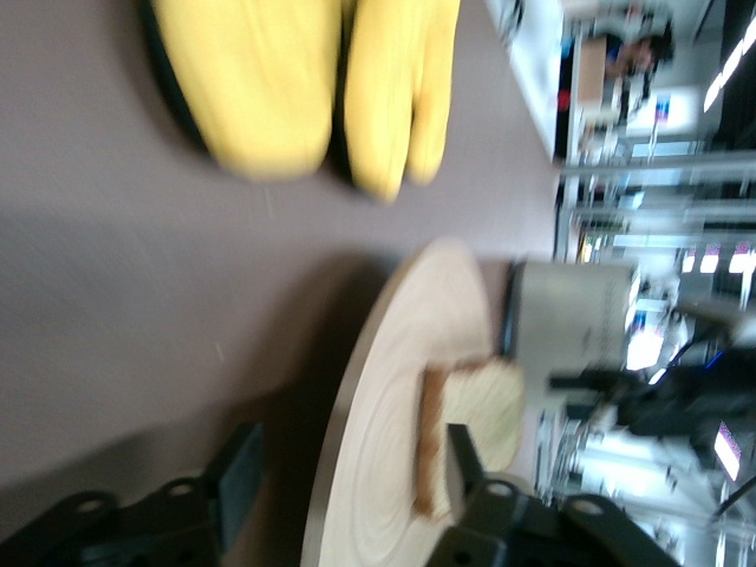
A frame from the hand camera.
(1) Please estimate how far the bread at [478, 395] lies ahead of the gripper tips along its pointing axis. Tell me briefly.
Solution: 0.216 m.
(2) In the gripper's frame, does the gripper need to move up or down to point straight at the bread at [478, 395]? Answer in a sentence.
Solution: Shift down.
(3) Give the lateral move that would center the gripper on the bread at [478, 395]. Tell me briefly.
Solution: Roughly 0.091 m right.
